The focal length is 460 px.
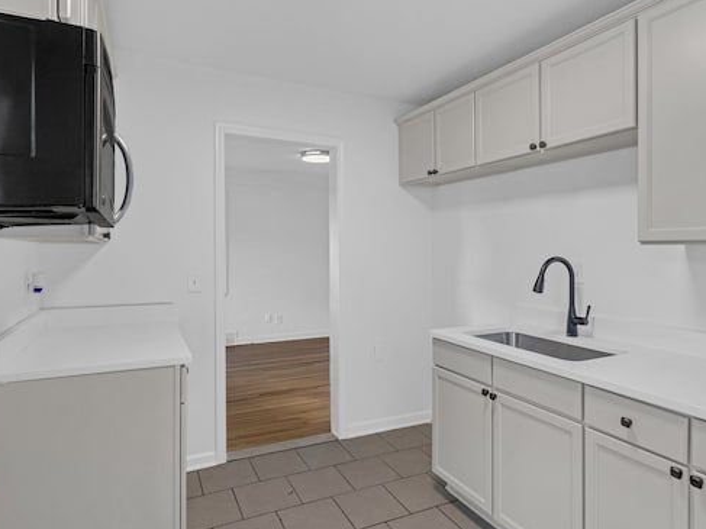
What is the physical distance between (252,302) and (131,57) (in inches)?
163

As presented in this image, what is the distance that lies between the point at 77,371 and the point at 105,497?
47cm

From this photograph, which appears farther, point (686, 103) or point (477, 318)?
point (477, 318)

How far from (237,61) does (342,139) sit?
859 millimetres

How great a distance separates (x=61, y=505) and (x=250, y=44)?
2.25 metres

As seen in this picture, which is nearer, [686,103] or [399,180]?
[686,103]

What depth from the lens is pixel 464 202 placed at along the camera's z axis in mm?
3235

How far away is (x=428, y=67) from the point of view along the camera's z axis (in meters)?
2.77

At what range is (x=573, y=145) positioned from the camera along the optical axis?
7.04 ft

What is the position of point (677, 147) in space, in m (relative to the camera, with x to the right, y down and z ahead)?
(1.20, -0.44, 1.69)

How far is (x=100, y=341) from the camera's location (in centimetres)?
210

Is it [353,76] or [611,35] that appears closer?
[611,35]

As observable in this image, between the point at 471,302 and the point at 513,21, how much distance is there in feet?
5.72

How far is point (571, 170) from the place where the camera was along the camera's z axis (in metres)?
2.49

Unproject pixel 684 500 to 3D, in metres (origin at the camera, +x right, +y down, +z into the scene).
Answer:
(0.98, 0.70, 1.39)

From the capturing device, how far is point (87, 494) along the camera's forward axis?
1.66 m

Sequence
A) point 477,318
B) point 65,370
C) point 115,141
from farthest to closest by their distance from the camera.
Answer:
point 477,318, point 65,370, point 115,141

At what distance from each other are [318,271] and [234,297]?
1252 millimetres

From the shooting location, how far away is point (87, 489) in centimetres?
166

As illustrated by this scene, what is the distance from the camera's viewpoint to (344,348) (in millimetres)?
3234

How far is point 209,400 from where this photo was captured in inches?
111

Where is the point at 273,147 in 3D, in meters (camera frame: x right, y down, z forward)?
(-0.83, -1.22, 4.75)

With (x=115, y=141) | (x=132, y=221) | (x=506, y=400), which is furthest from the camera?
(x=132, y=221)
